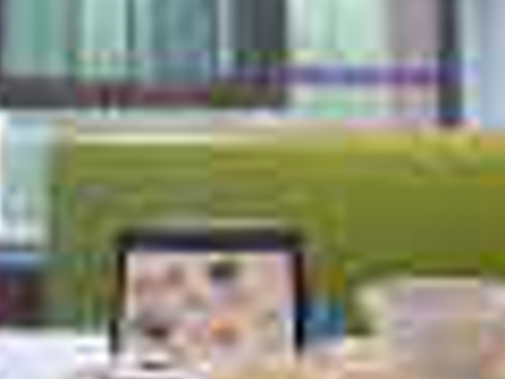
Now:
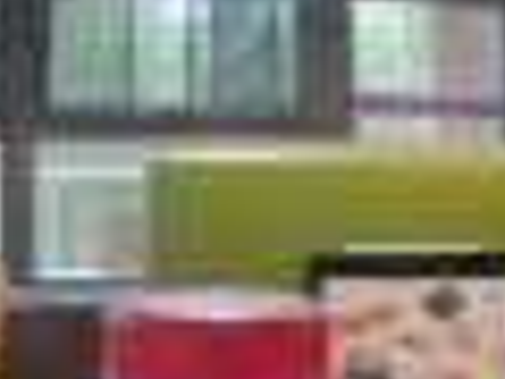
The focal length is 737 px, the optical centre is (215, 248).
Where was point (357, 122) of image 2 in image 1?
[291, 92]
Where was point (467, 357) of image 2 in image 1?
[237, 315]
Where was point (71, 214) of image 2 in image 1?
[23, 178]
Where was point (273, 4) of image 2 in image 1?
out of view
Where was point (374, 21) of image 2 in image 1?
out of view
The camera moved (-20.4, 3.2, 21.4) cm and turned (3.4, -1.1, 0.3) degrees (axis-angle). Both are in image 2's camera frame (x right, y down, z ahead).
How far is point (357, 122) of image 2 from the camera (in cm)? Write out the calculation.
Match in image 1: (291, 92)
Lens distortion: small
With the camera's turn undone = (291, 92) rotated by (-3.4, 1.1, -0.3) degrees = (304, 136)
Parallax in x = 304 - 357 = -53 px
Pixels from centre = 304 - 215 = 89 px
Depth = (focal length * move right - pixels from centre * move ahead) / parallax = (737 * (-20.4) - 89 * 21.4) / (-53) = (-15034.8 - 1904.6) / (-53) = -16939.4 / (-53) = 319.6 cm
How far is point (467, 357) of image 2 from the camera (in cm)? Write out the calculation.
Match in image 1: (237, 315)
Lens distortion: too large to triangulate
Depth by eye ≈ 70.0 cm
